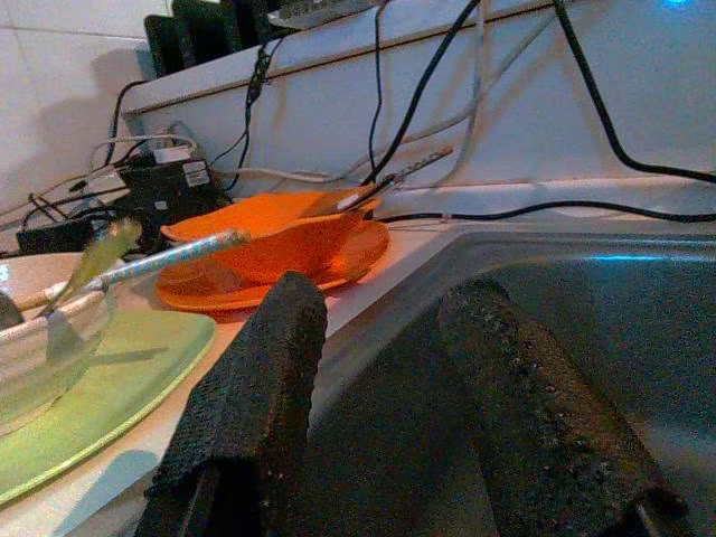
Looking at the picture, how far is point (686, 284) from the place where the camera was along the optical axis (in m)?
0.313

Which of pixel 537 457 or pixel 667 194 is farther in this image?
pixel 667 194

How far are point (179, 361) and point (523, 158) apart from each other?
1.213 feet

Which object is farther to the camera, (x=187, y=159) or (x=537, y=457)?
(x=187, y=159)

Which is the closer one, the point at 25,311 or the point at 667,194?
the point at 25,311

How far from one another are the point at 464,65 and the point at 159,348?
374 mm

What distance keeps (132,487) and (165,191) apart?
513 millimetres

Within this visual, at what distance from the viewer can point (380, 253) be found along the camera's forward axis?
407 millimetres

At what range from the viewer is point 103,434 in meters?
0.206

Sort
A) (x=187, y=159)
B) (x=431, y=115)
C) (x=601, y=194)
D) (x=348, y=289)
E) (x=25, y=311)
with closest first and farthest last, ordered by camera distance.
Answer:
(x=25, y=311)
(x=348, y=289)
(x=601, y=194)
(x=431, y=115)
(x=187, y=159)

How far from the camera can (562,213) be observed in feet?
1.436

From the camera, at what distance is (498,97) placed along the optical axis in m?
0.441

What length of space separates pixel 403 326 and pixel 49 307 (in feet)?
0.646

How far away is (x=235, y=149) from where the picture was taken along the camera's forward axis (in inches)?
26.21

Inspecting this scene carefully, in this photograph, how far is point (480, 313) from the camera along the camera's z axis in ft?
0.278

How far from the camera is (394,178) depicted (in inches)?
13.77

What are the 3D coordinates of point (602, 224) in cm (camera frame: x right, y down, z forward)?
(21.6, -3.4, 39.8)

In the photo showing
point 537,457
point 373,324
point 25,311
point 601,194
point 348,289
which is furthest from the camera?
point 601,194

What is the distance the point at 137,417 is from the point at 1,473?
0.053m

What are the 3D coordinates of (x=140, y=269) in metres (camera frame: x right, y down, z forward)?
(-0.104, 0.003, 0.215)

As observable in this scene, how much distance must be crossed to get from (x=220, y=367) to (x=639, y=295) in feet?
1.116

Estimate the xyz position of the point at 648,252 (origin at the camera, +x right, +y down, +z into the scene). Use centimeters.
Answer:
(22.1, -0.8, 34.2)

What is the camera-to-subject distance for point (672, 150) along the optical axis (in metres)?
0.378
